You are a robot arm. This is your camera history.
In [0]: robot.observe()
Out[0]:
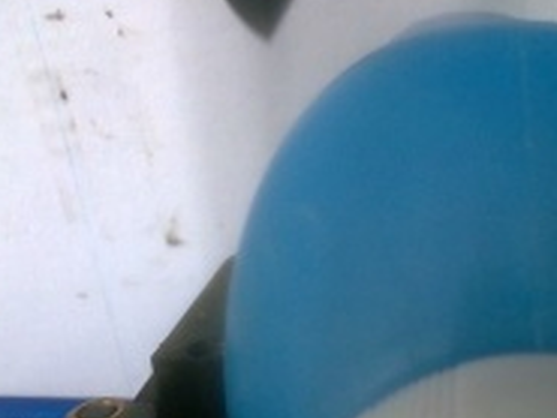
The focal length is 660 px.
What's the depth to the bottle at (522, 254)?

About 0.071 meters.

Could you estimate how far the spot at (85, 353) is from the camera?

Depth: 0.343 meters.

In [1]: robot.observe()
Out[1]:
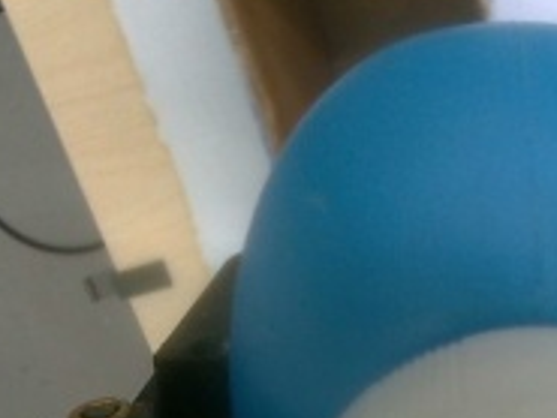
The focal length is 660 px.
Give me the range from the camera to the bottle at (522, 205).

I'd say 0.070 meters.

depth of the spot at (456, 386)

0.060 meters from the camera.

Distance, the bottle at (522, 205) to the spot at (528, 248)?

0.005 meters or so.

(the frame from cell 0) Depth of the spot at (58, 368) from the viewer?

Depth: 0.350 meters.

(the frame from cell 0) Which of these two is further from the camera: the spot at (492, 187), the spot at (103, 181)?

The spot at (103, 181).

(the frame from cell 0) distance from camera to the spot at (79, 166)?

Looks like 0.313 meters.

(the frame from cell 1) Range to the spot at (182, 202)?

That's 0.486 meters.

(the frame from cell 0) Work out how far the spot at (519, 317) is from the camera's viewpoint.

Maybe 0.070 meters.

